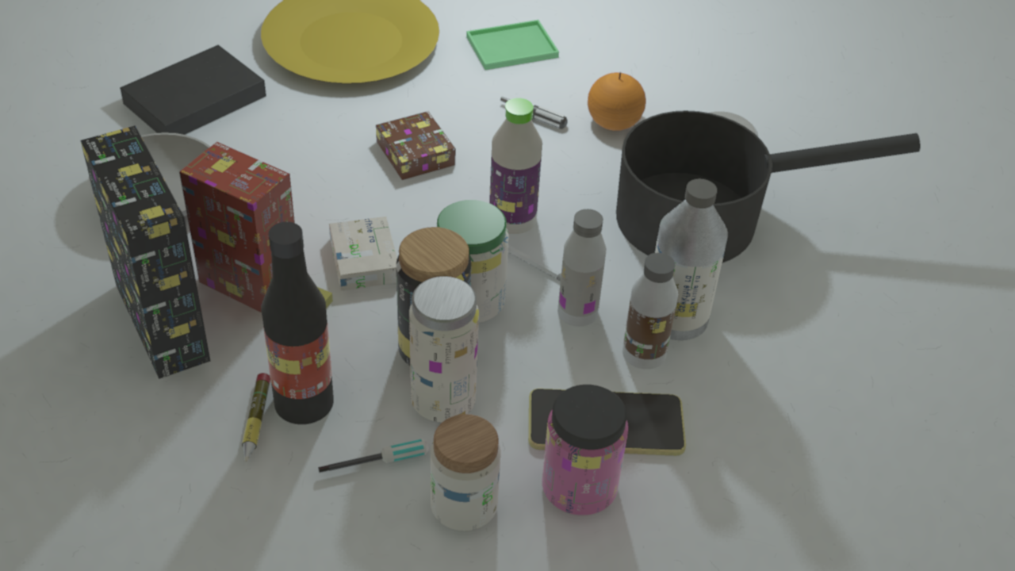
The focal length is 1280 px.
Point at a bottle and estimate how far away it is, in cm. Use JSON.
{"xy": [582, 270], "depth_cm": 131.9}
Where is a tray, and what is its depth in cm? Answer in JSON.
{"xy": [512, 44], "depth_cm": 174.5}
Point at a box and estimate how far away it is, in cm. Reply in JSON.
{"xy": [363, 253], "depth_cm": 141.1}
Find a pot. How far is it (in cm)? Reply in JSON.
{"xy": [720, 161], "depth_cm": 153.5}
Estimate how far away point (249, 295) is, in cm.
136.4
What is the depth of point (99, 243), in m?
1.440
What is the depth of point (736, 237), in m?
1.437
